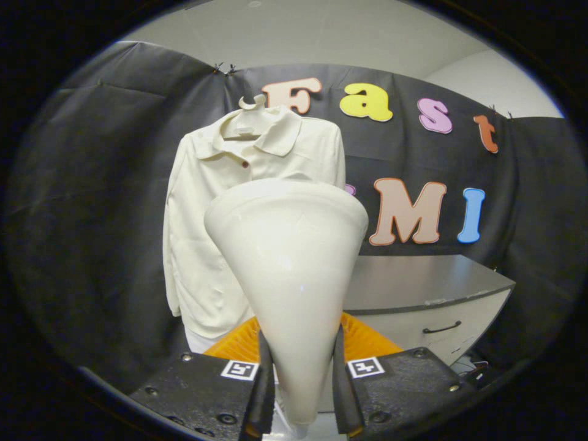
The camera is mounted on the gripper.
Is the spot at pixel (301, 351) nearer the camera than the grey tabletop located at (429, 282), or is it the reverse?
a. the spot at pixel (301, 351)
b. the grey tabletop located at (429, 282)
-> a.
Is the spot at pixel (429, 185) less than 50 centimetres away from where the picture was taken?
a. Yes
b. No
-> b.
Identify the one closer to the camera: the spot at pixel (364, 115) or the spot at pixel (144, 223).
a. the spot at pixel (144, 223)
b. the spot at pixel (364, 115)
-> a.
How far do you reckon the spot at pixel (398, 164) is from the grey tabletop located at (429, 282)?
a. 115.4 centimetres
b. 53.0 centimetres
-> b.
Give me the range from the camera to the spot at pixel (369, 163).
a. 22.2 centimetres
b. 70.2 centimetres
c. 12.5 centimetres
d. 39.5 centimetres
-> b.
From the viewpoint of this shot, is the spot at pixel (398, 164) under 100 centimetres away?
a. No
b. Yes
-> b.
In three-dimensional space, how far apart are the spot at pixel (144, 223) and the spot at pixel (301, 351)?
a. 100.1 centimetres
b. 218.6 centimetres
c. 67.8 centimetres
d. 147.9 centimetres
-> c.
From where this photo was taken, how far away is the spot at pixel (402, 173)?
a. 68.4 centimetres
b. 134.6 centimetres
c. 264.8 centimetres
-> a.
